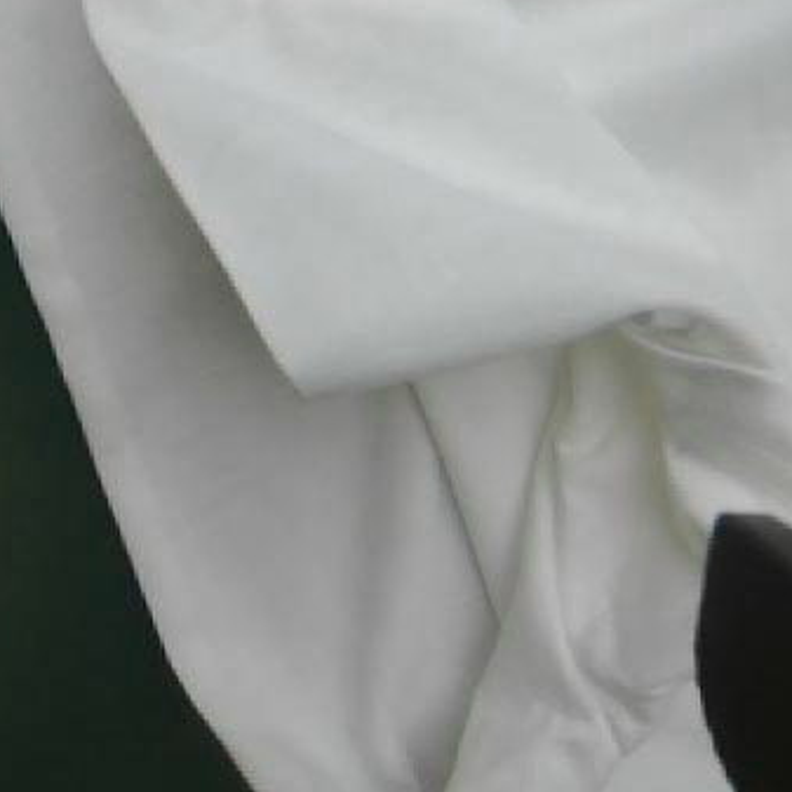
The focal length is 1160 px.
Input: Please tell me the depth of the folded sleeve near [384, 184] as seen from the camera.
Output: 22.1 centimeters
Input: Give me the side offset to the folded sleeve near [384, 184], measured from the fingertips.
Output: right by 1.5 centimeters
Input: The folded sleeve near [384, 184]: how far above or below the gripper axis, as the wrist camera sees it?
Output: up by 1.3 centimeters
